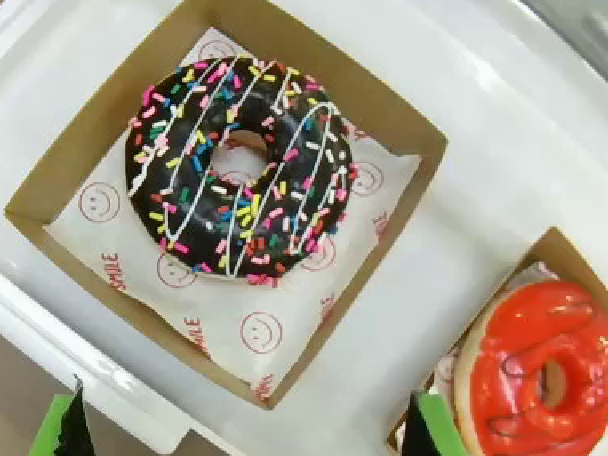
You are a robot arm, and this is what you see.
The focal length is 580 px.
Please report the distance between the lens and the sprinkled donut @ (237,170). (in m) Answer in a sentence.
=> By my estimate, the sprinkled donut @ (237,170) is 0.239m from the camera.
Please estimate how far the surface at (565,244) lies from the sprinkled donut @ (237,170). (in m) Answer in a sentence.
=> The direct distance between the surface at (565,244) and the sprinkled donut @ (237,170) works out to 0.154m.
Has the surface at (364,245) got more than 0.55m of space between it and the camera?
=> No.
